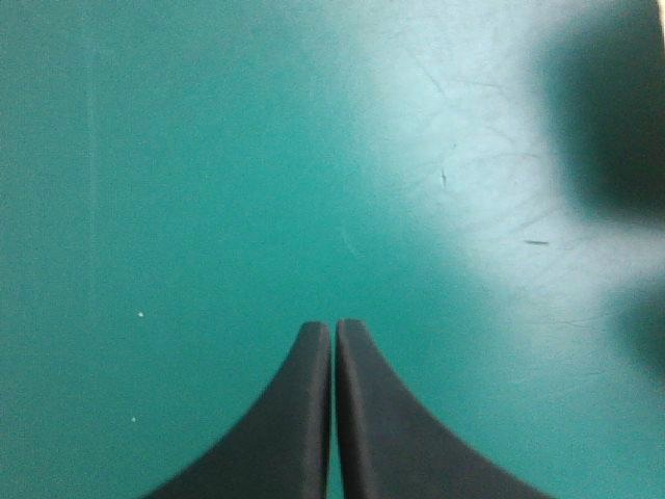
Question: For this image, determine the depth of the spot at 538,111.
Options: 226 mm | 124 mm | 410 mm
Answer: 226 mm

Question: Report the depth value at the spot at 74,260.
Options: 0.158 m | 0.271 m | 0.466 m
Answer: 0.271 m

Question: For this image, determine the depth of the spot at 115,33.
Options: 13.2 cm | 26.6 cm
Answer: 26.6 cm

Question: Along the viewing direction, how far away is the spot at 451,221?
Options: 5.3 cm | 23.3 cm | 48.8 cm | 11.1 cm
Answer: 23.3 cm

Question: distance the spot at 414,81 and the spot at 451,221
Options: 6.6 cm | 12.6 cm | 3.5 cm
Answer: 6.6 cm

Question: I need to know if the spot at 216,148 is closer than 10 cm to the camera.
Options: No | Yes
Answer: No

